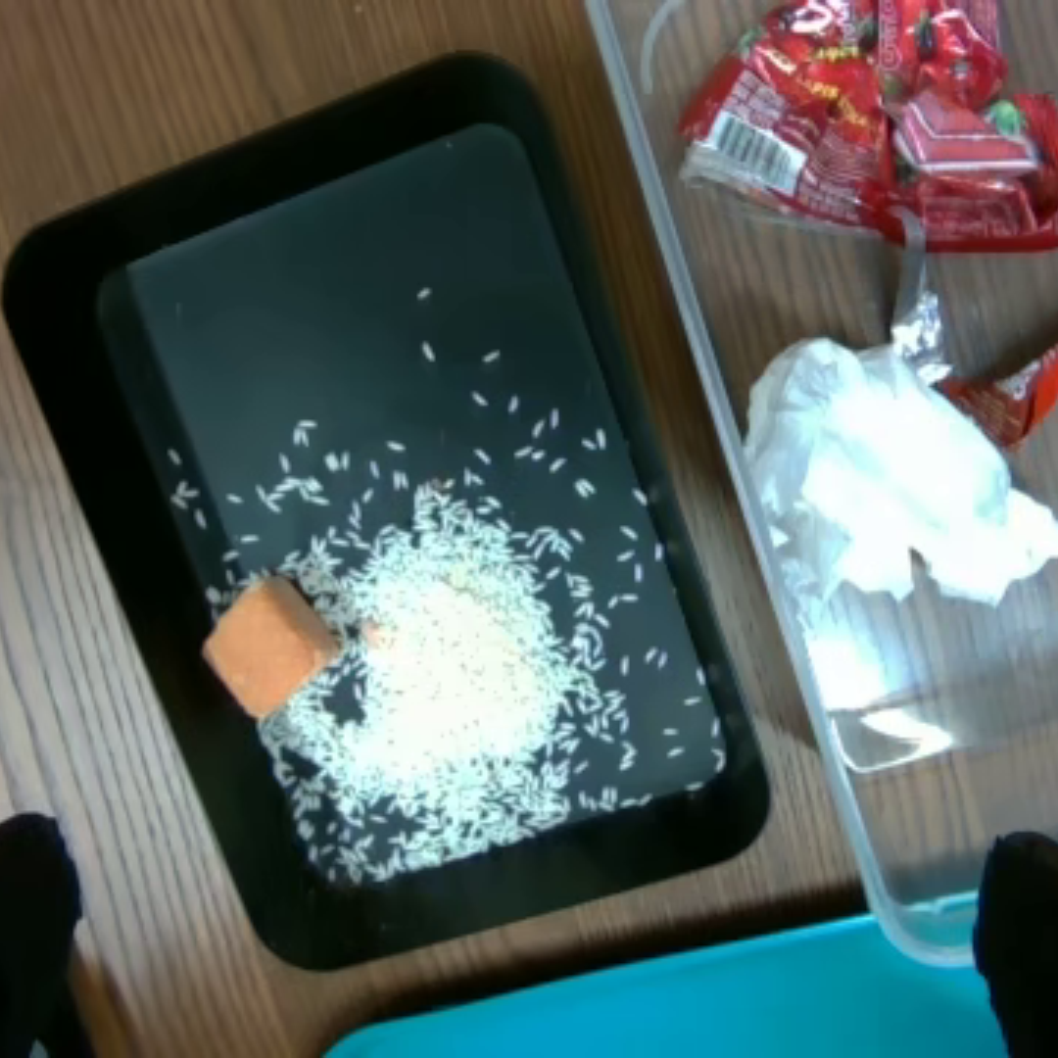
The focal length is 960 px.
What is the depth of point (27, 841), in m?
0.087
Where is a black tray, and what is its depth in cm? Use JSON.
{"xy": [168, 415], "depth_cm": 34.6}
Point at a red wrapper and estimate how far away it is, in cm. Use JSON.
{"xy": [850, 69], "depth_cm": 29.4}
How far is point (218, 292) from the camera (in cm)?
33.7
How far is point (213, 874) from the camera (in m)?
0.374
